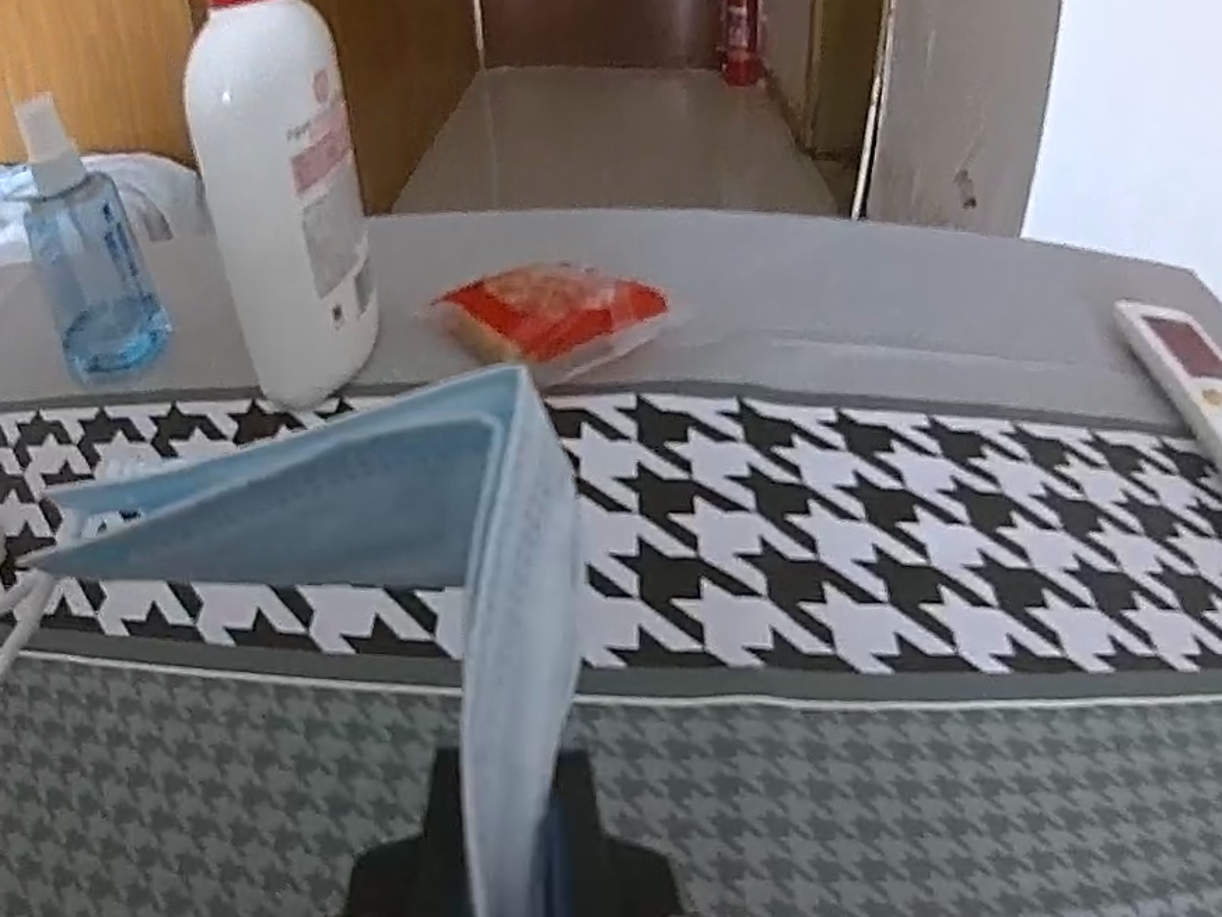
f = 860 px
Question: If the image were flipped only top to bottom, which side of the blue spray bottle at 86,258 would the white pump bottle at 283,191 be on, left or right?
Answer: Right.

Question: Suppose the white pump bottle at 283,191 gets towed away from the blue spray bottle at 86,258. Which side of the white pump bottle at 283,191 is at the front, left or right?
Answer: Right.

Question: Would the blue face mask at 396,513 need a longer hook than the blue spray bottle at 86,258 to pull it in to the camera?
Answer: No.

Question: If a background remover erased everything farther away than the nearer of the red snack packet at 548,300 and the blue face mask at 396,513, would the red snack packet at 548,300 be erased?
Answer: Yes.

